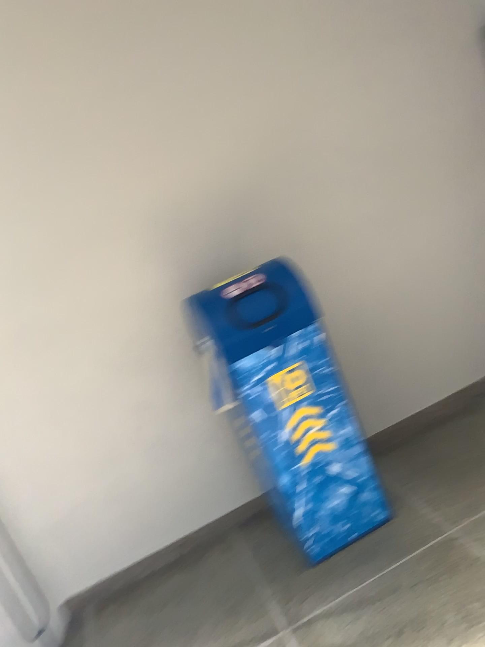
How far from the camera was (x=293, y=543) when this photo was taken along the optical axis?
2.16m

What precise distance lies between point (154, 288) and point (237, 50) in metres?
1.02

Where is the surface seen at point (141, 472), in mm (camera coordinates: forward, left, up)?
(2311, 436, -645)

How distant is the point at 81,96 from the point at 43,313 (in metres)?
0.84

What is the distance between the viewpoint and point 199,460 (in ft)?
7.82

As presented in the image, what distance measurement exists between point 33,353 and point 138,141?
3.07 ft

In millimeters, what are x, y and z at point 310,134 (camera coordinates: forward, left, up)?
(2324, -290, 806)

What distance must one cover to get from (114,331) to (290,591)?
119 centimetres

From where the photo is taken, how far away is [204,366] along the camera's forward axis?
228 centimetres

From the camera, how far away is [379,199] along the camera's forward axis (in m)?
2.45

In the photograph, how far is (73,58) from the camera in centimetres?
203

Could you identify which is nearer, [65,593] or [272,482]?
[272,482]

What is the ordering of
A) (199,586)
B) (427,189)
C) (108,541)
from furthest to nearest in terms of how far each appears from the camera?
(427,189), (108,541), (199,586)

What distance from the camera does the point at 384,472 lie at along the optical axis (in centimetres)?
236

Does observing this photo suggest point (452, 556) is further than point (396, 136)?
No

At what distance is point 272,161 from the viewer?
2.30m

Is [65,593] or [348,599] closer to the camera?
[348,599]

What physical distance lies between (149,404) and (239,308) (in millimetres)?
708

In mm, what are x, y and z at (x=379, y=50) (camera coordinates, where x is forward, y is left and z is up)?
(2359, -592, 1182)

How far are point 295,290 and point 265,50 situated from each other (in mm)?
1061

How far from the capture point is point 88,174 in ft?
6.90

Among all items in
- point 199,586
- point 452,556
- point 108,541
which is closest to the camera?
point 452,556

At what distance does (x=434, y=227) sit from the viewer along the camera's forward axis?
8.38ft
